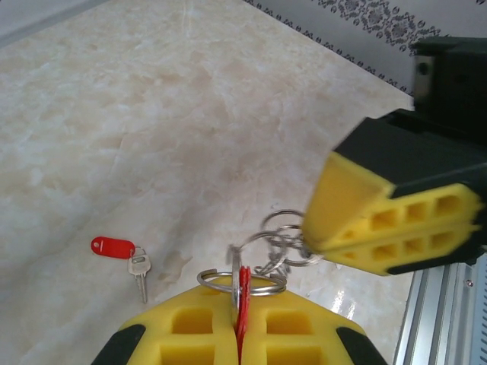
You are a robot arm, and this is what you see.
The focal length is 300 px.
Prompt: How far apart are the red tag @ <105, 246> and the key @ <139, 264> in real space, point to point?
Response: ~1.7 in.

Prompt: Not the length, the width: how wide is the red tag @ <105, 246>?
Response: ~0.8 in.

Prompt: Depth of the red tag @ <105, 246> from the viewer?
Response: ~13.2 in.

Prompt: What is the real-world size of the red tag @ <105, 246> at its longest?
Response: ~1.9 in.

